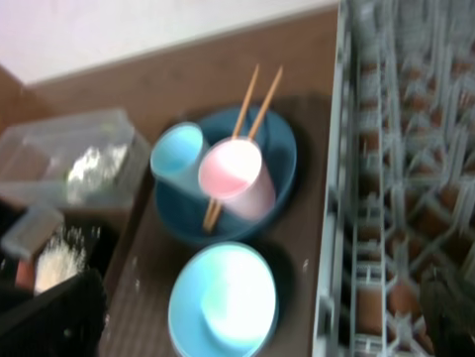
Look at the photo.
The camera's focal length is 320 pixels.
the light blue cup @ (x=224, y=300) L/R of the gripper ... Left.
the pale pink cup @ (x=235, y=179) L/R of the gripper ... Left.
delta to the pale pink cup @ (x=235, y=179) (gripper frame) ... 2.7 cm to the left, then 9.5 cm down, then 28.4 cm forward.
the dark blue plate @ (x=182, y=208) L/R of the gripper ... Left.
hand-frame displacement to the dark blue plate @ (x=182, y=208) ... 10.2 cm to the left, then 15.2 cm down, then 31.1 cm forward.
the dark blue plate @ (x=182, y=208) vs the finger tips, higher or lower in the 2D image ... Higher.
